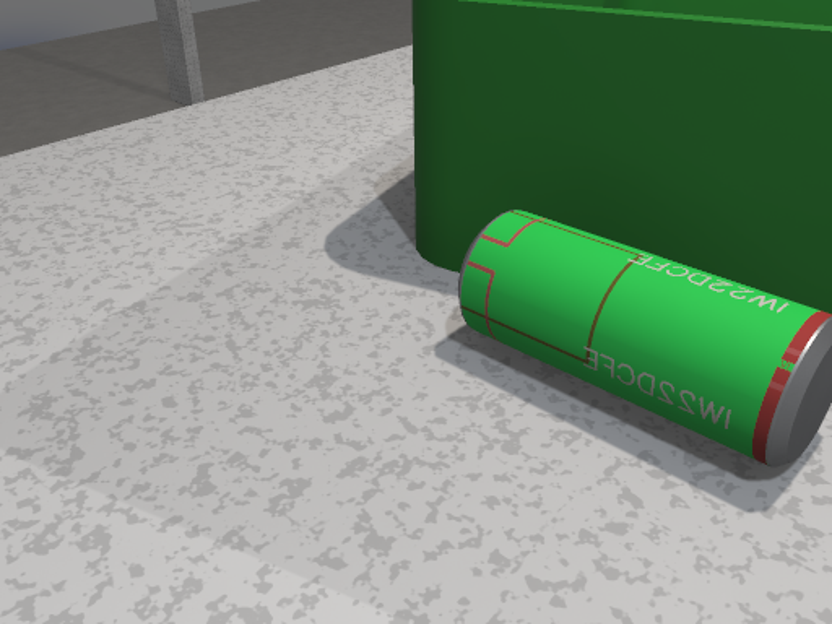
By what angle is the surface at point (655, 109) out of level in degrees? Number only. 90
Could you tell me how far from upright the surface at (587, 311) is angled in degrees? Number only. 30
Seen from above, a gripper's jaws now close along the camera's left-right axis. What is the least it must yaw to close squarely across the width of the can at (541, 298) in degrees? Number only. 46
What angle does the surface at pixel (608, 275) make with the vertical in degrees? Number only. 63
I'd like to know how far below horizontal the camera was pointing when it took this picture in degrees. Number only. 31
